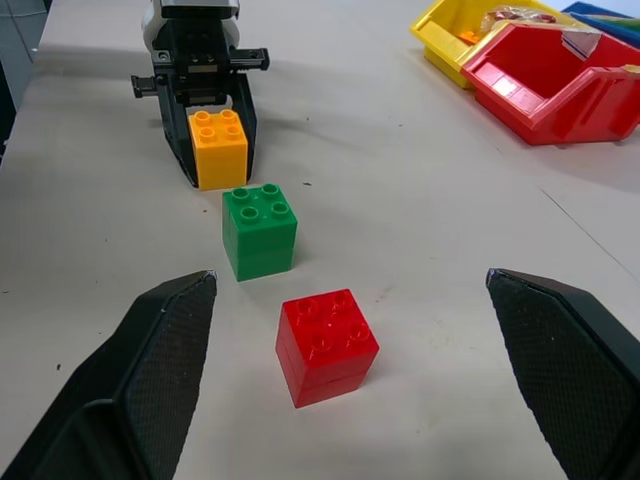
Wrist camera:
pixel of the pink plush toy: no pink plush toy in this image
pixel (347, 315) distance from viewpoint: 0.161 m
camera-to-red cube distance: 0.150 m
